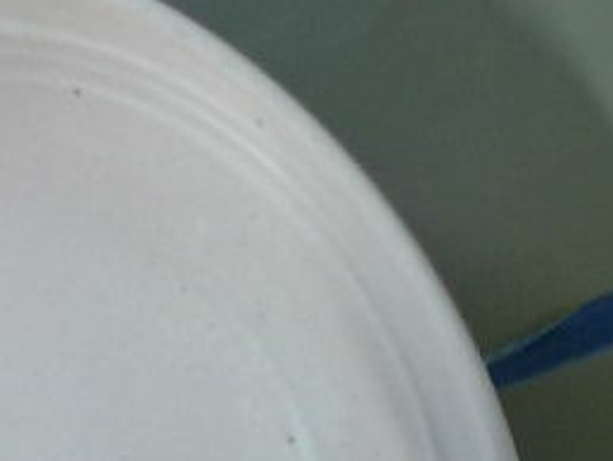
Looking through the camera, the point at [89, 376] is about 22.3 centimeters away.
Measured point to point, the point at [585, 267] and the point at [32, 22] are 11.1 centimeters apart.
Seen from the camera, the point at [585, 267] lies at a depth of 20.0 centimeters.
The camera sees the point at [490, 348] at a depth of 21.0 centimeters.
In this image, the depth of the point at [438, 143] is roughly 21.0 centimeters.
